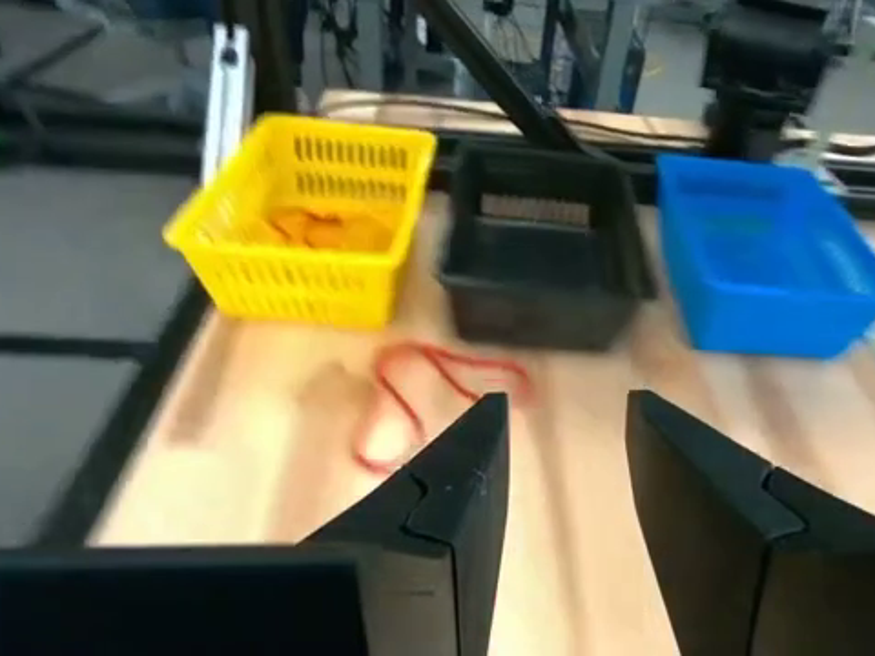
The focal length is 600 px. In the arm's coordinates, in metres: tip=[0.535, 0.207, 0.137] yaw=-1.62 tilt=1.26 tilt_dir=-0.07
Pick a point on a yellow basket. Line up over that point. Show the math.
Yellow basket: at (314, 214)
Where the gripper would land: below the image
Gap right in the image ≈ -0.143 m
Gap up in the image ≈ 0.277 m
Image right, in the arm's axes = (cos(yaw), sin(yaw)) = (cos(-1.62), sin(-1.62)) = (-0.049, -0.999)
Image up, in the arm's axes = (-sin(yaw), cos(yaw)) = (0.999, -0.049)
Move = gap right × image right + gap up × image up = -0.143 × (-0.049, -0.999) + 0.277 × (0.999, -0.049) = (0.284, 0.129) m
Target = tip + move = (0.535, 0.207) + (0.284, 0.129) = (0.819, 0.336) m
Length of the move = √(0.284² + 0.129²) = 0.312 m
Already lined up (within 0.02 m)? 0.312 ≥ 0.02, so no
